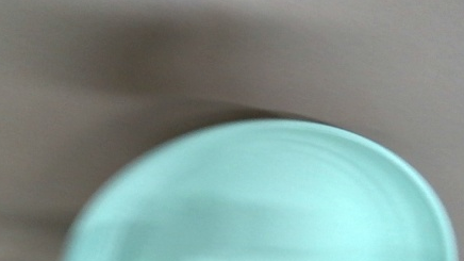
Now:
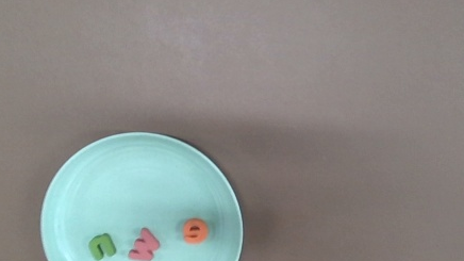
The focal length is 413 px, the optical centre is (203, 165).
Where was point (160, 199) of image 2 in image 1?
[290, 241]
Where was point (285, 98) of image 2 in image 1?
out of view
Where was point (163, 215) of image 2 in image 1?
out of view
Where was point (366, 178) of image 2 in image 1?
out of view
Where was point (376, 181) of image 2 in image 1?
out of view
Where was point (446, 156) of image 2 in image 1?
out of view
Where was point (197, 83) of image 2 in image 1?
[415, 20]
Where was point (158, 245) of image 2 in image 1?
out of view
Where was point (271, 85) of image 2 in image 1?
out of view
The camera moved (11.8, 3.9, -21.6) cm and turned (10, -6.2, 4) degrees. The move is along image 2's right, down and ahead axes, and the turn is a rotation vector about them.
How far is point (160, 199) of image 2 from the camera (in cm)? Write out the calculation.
Same point in image 1: (290, 241)
Lens distortion: small
Corrected for the turn = (290, 241) rotated by (-10, 6.2, -4) degrees = (352, 314)
Parallax in x = 352 - 160 = 192 px
Pixels from centre = 352 - 203 = 149 px
Depth = (focal length * move right - pixels from centre * move ahead) / parallax = (413 * 11.8 - 149 * (-21.6)) / 192 = (4873.4 - (-3218.4)) / 192 = 8091.8 / 192 = 42.1 cm
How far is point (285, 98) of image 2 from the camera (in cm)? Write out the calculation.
Same point in image 1: out of view, so can't triangulate
Depth by eye ~ 39.7 cm
